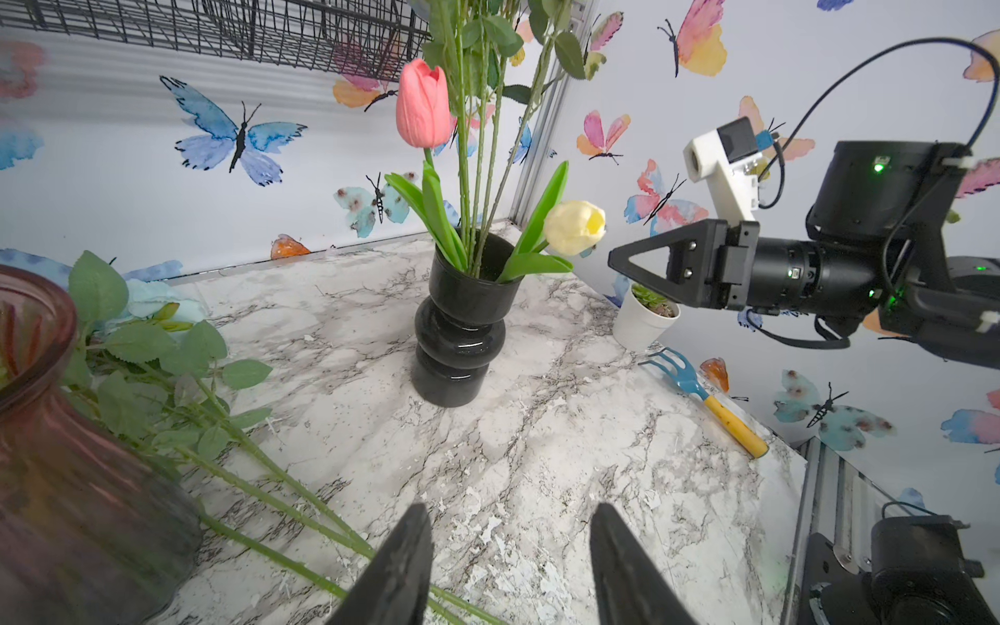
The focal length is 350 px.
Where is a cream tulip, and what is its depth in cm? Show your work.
Position in the image: (573, 227)
Edges: (546, 238), (604, 213)
Span in pixels = sqrt((604 - 546)^2 + (238 - 213)^2) = 63 px
Actual span ≈ 4.0 cm
Distance = focal length * actual span / span in pixels = 350 * 4.0 / 63 = 22.2 cm
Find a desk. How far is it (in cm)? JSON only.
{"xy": [540, 460], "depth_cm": 41.4}
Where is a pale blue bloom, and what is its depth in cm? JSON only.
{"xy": [154, 297], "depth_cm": 34.4}
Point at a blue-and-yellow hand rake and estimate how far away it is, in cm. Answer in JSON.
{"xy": [703, 397], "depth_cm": 56.4}
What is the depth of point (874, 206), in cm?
23.4
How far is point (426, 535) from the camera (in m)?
0.09
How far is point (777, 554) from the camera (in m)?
0.42
